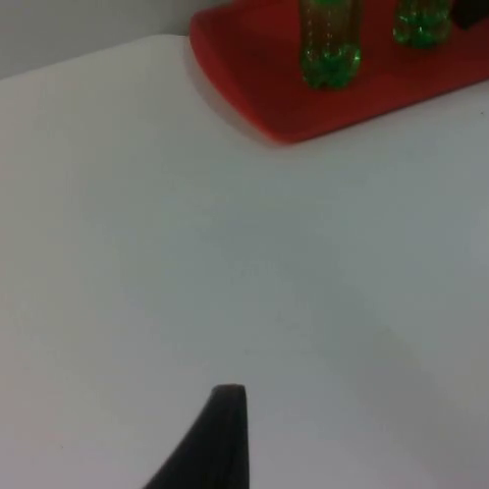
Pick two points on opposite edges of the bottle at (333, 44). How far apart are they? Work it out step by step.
True size ≈ 5.9 cm
Edge pixels: (301, 44), (360, 44)
Size in pixels = 360 - 301 = 59 px
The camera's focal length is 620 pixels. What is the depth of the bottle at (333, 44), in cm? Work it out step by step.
Distance = focal length * true size / size in pixels = 620 * 5.9 / 59 = 62.0 cm
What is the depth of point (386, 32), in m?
0.709
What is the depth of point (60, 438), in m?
0.426
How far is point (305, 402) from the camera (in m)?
0.431
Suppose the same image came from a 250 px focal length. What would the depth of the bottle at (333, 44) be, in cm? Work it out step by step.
Distance = focal length * true size / size in pixels = 250 * 5.9 / 59 = 25.0 cm
